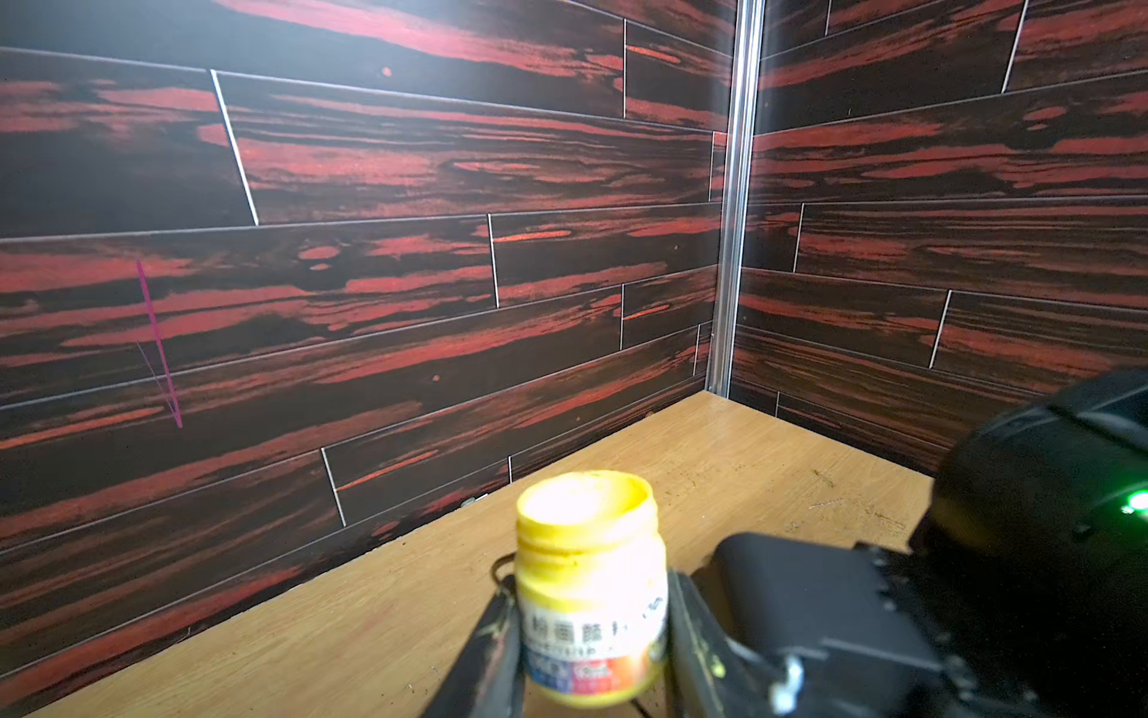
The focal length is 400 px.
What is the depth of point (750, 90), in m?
0.70
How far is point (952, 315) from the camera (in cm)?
56.9
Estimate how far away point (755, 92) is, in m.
0.70
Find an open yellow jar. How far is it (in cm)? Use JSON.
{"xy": [591, 546], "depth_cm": 7.3}
